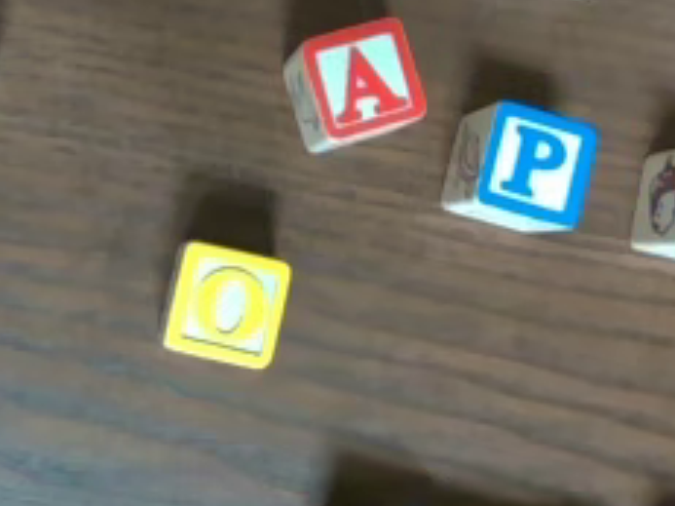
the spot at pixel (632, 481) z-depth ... 0.32 m.
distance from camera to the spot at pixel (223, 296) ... 0.26 m.
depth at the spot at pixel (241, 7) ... 0.29 m.
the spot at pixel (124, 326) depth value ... 0.28 m.
